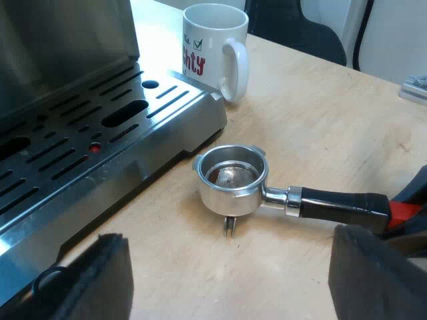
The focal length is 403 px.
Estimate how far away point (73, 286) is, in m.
0.086
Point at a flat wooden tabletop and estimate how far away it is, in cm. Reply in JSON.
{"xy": [320, 133], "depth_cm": 49.3}
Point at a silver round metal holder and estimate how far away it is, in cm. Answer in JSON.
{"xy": [232, 180], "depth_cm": 34.4}
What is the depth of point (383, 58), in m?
1.361
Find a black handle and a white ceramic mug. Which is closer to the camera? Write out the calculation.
Black handle: pixel (340, 205), depth ≈ 32.8 cm
White ceramic mug: pixel (213, 47), depth ≈ 48.1 cm
Depths: 32.8 < 48.1
Closer to the camera: black handle
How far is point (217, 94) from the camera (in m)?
0.443
